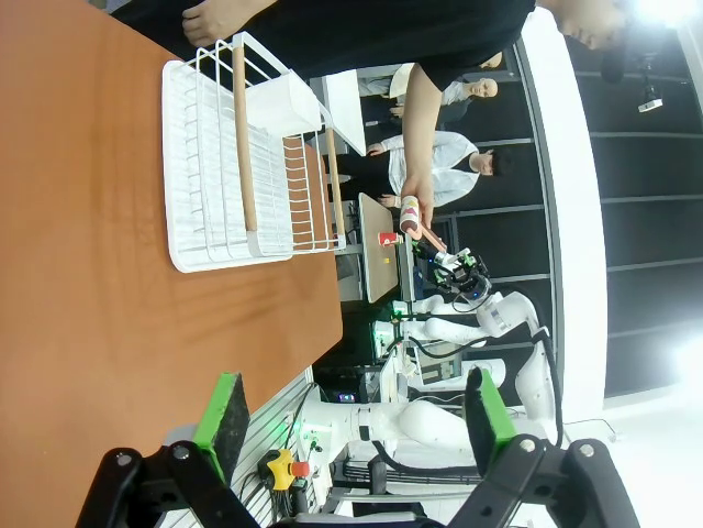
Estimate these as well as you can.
delta depth the surface at (584, 433) vs the surface at (339, 410), in m? Format: JSON Answer: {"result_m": 1.92}
Ranking the surface at (36, 278) and the surface at (465, 238) by distance from the camera, which comes out farther? Format: JSON Answer: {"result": "surface at (465, 238)"}
Which is farther from the spot the photo was taken from, the surface at (571, 164) or the surface at (366, 222)? Format: JSON Answer: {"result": "surface at (571, 164)"}
In this picture, how far from the camera is the surface at (577, 274), in m? Format: JSON Answer: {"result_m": 3.07}
